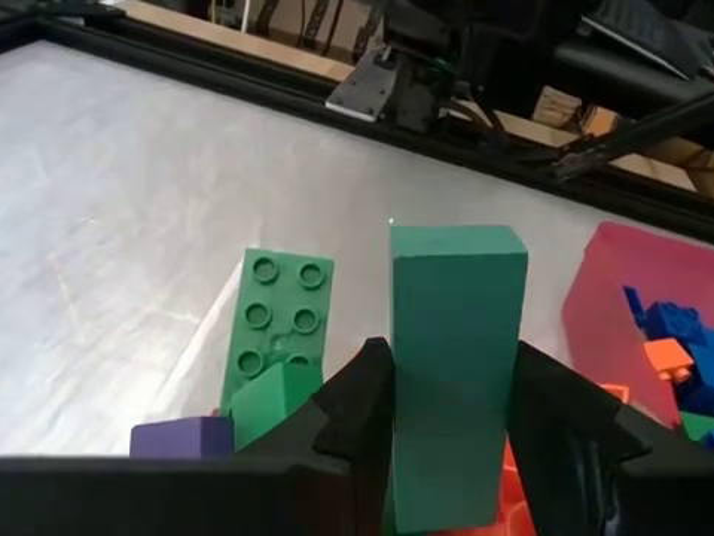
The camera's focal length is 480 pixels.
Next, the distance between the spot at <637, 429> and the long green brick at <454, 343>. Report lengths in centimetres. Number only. 4.0
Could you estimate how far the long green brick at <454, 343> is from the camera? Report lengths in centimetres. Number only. 9.6
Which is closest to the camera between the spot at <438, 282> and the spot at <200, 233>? spot at <438, 282>
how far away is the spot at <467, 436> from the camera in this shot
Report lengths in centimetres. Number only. 10.5
